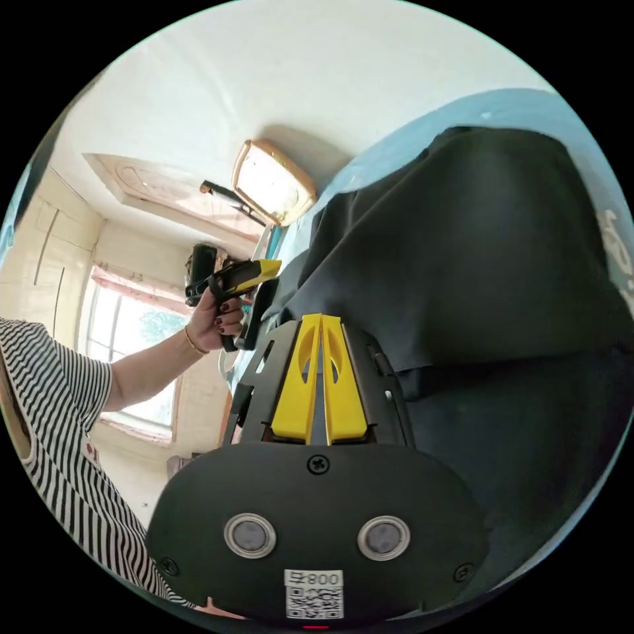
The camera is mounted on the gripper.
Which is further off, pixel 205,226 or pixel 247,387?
Pixel 205,226.
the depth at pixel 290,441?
5.8 cm.
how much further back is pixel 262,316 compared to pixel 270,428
45.2 cm.
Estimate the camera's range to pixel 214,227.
132.7 cm.
